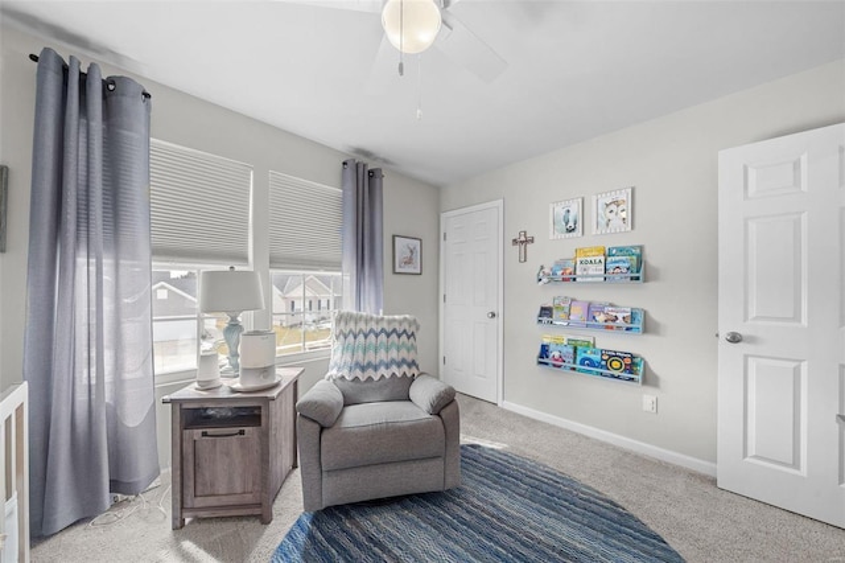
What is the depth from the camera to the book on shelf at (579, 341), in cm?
280.1
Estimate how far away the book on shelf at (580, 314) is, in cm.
278.6
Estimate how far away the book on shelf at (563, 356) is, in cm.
287.5
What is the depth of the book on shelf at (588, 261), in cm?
270.5
